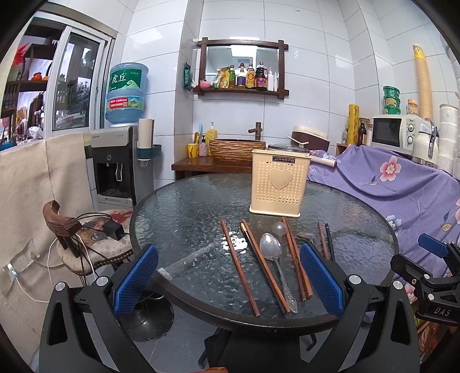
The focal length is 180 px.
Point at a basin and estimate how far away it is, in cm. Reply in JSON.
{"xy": [237, 149], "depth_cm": 103.1}
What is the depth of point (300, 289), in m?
0.213
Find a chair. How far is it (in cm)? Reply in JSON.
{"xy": [95, 238], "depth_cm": 43.1}
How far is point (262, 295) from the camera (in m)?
0.208
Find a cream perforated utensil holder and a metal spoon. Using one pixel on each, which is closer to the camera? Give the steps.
Cream perforated utensil holder: at (279, 182), depth ≈ 41.2 cm
Metal spoon: at (272, 248), depth ≈ 28.7 cm
Comparison: 28.7 < 41.2
Closer to the camera: metal spoon
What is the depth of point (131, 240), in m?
0.306
